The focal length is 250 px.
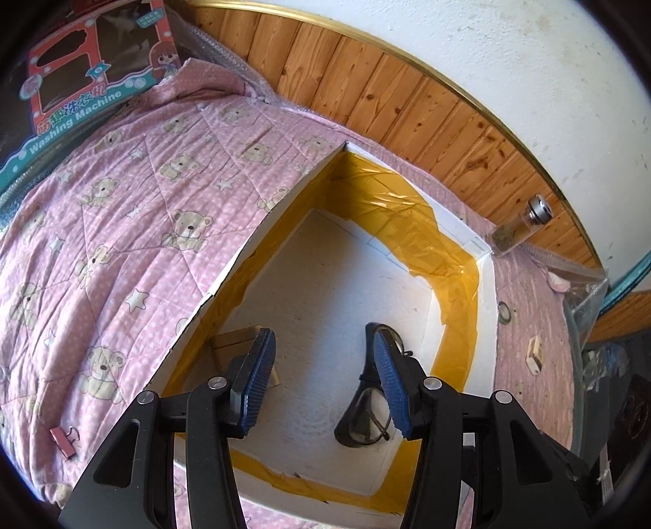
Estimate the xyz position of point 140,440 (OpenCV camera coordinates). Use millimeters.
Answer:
(-51, 48, 44)

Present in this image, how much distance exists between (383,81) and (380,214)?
0.340 m

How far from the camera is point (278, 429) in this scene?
201 mm

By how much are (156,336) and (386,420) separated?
0.255 metres

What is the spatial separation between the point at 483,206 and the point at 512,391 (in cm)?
47.6

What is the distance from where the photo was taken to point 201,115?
369mm

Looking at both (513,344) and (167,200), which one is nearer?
(167,200)

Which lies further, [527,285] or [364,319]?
[527,285]

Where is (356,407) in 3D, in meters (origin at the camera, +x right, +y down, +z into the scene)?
(0.035, 0.141, 0.229)

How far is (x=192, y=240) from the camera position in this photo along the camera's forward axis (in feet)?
0.855

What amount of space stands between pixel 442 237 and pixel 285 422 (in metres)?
0.274

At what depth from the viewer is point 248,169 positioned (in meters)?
0.344

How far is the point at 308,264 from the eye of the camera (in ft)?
0.984

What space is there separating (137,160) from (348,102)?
0.434 m

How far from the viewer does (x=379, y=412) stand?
0.237m

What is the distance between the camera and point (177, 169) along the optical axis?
299mm

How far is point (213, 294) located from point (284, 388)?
0.461ft

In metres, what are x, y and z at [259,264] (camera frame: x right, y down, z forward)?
(-0.061, -0.005, 0.239)

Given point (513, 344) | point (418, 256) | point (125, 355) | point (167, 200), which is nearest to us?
point (125, 355)

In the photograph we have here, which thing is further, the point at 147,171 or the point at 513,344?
the point at 513,344

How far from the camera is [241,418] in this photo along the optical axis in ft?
0.215

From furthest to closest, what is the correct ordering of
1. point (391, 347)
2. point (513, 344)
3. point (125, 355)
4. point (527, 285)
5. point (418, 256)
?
1. point (527, 285)
2. point (513, 344)
3. point (418, 256)
4. point (125, 355)
5. point (391, 347)

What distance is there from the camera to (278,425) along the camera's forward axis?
0.203 metres
